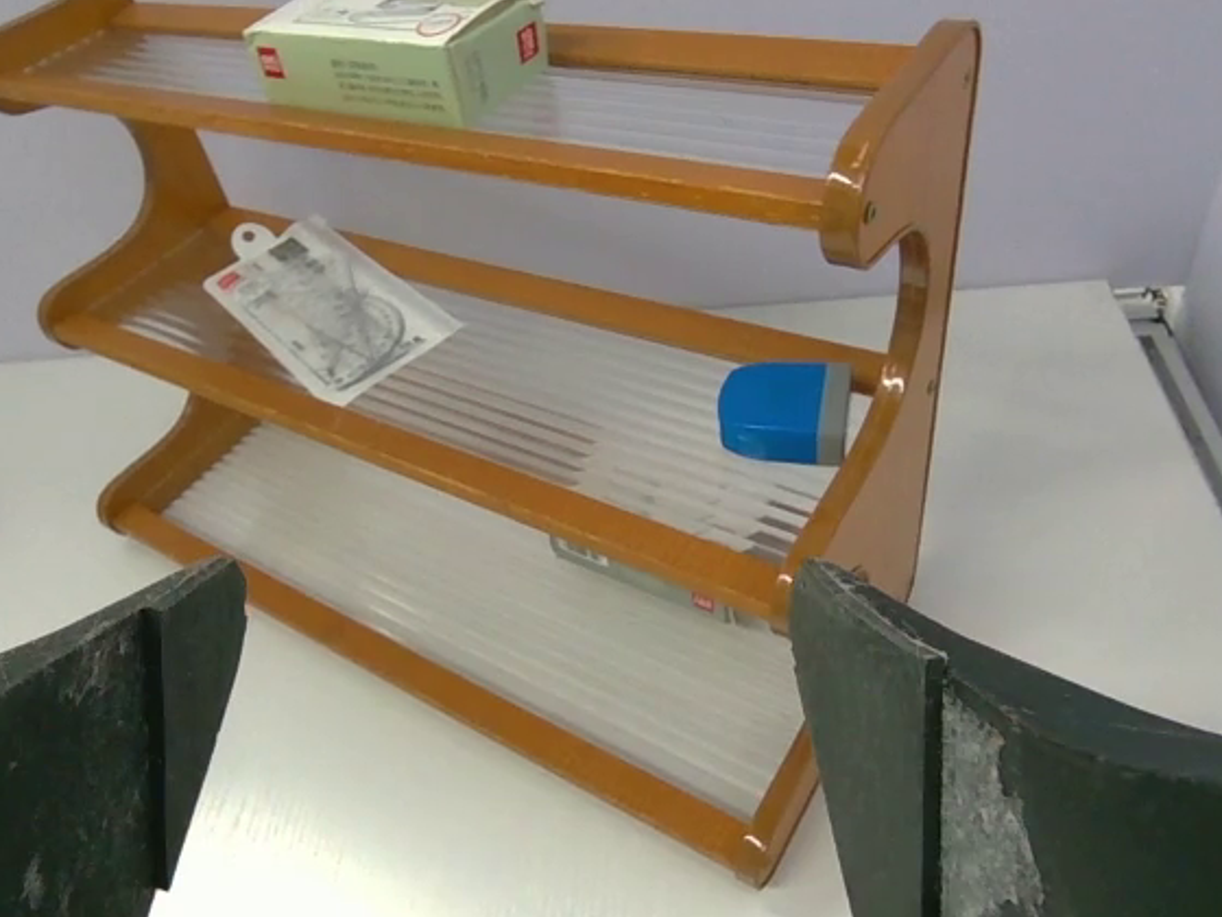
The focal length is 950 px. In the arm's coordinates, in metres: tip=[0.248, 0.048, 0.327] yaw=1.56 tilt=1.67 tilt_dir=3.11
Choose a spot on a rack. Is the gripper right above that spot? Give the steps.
Rack: at (535, 433)
Where the gripper would land: below the picture
Error right in the picture ≈ -0.032 m
Error up in the picture ≈ 0.236 m
Picture right, in the arm's axes = (cos(yaw), sin(yaw)) = (cos(1.56), sin(1.56)) = (0.011, 1.000)
Picture up, in the arm's axes = (-sin(yaw), cos(yaw)) = (-1.000, 0.011)
Move = error right × picture right + error up × picture up = -0.032 × (0.011, 1.000) + 0.236 × (-1.000, 0.011) = (-0.236, -0.029) m
New position = tip + move = (0.248, 0.048) + (-0.236, -0.029) = (0.012, 0.019) m
Length of the move = √((-0.236)² + (-0.029)²) = 0.238 m
Lined up (within 0.02 m)? 0.238 ≥ 0.02, so no
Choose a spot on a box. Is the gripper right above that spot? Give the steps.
Box: at (374, 51)
Where the gripper would land: below the picture
Error right in the picture ≈ -0.060 m
Error up in the picture ≈ 0.256 m
Picture right, in the arm's axes = (cos(yaw), sin(yaw)) = (cos(1.56), sin(1.56)) = (0.011, 1.000)
Picture up, in the arm's axes = (-sin(yaw), cos(yaw)) = (-1.000, 0.011)
Move = error right × picture right + error up × picture up = -0.060 × (0.011, 1.000) + 0.256 × (-1.000, 0.011) = (-0.257, -0.057) m
New position = tip + move = (0.248, 0.048) + (-0.257, -0.057) = (-0.009, -0.009) m
Length of the move = √((-0.257)² + (-0.057)²) = 0.263 m
Lined up (within 0.02 m)? 0.263 ≥ 0.02, so no
